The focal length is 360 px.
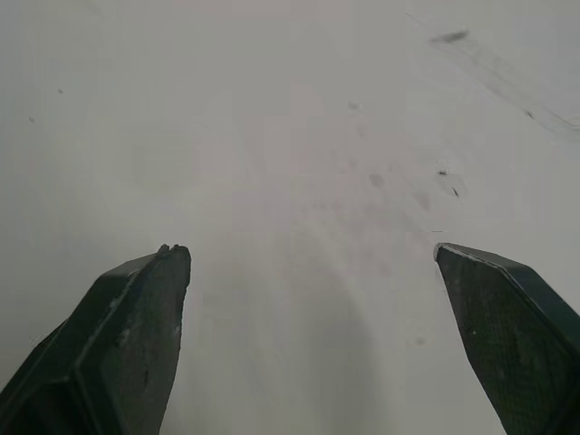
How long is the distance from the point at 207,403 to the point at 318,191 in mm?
90

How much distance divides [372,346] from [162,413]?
0.075m

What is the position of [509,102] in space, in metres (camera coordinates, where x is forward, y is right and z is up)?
(0.236, 0.147, 0.078)

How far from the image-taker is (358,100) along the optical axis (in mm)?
188

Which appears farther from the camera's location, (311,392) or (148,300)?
(311,392)

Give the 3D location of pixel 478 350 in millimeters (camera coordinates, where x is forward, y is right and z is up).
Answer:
(79, 42, -30)

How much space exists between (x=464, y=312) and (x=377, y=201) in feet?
0.261

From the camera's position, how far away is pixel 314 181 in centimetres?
15.4

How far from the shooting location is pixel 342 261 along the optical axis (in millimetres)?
139

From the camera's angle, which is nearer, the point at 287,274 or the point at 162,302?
the point at 162,302

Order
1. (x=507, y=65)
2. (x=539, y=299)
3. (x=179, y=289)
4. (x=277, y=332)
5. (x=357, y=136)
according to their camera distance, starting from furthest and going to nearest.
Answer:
1. (x=507, y=65)
2. (x=357, y=136)
3. (x=277, y=332)
4. (x=179, y=289)
5. (x=539, y=299)

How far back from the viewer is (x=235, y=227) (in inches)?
5.16

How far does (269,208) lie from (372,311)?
5.5 centimetres

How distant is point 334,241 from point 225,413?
0.073 m

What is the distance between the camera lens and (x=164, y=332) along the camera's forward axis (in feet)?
0.255

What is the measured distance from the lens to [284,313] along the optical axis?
0.121 m

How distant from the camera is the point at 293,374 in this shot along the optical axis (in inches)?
4.38

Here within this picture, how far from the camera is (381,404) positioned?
113 mm

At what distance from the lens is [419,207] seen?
165mm

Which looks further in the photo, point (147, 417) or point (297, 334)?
point (297, 334)

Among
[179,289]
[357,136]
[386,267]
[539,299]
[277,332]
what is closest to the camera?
[539,299]

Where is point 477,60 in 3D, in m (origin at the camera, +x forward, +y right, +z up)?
(0.249, 0.132, 0.112)

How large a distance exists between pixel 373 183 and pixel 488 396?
10.4 cm
